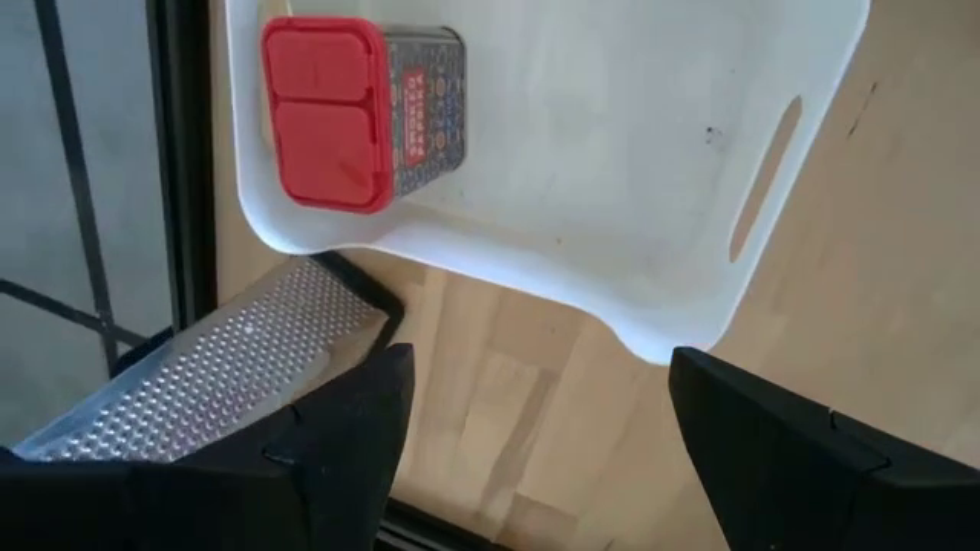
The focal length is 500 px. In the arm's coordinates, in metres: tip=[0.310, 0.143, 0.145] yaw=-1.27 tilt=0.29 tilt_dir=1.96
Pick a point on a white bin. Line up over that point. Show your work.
White bin: at (614, 169)
Spot straight below the gripper: (603, 211)
Gap right in the image ≈ 0.005 m
Gap up in the image ≈ 0.022 m
Image right, in the arm's axes = (cos(yaw), sin(yaw)) = (cos(-1.27), sin(-1.27)) = (0.296, -0.955)
Image up, in the arm's axes = (-sin(yaw), cos(yaw)) = (0.955, 0.296)
Move = gap right · image right + gap up · image up = 0.005 · (0.296, -0.955) + 0.022 · (0.955, 0.296) = (0.022, 0.002) m
Target = tip + move = (0.310, 0.143) + (0.022, 0.002) = (0.332, 0.145) m
Length of the move = √(0.022² + 0.002²) = 0.022 m
Lined up already (within 0.02 m)? 0.022 ≥ 0.02, so no
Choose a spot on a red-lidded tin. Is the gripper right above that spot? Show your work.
Red-lidded tin: at (360, 112)
Spot straight below the gripper: (603, 211)
Gap right in the image ≈ -0.076 m
Gap up in the image ≈ 0.050 m
Image right, in the arm's axes = (cos(yaw), sin(yaw)) = (cos(-1.27), sin(-1.27)) = (0.296, -0.955)
Image up, in the arm's axes = (-sin(yaw), cos(yaw)) = (0.955, 0.296)
Move = gap right · image right + gap up · image up = -0.076 · (0.296, -0.955) + 0.050 · (0.955, 0.296) = (0.025, 0.087) m
Target = tip + move = (0.310, 0.143) + (0.025, 0.087) = (0.335, 0.230) m
Length of the move = √(0.025² + 0.087²) = 0.091 m
Lined up (within 0.02 m)? 0.091 ≥ 0.02, so no
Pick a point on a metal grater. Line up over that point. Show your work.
Metal grater: at (201, 381)
Spot straight below the gripper: (603, 211)
Gap right in the image ≈ -0.150 m
Gap up in the image ≈ -0.056 m
Image right, in the arm's axes = (cos(yaw), sin(yaw)) = (cos(-1.27), sin(-1.27)) = (0.296, -0.955)
Image up, in the arm's axes = (-sin(yaw), cos(yaw)) = (0.955, 0.296)
Move = gap right · image right + gap up · image up = -0.150 · (0.296, -0.955) + (-0.056) · (0.955, 0.296) = (-0.098, 0.127) m
Target = tip + move = (0.310, 0.143) + (-0.098, 0.127) = (0.212, 0.270) m
Length of the move = √((-0.098)² + 0.127²) = 0.160 m
Lined up already (within 0.02 m)? 0.160 ≥ 0.02, so no
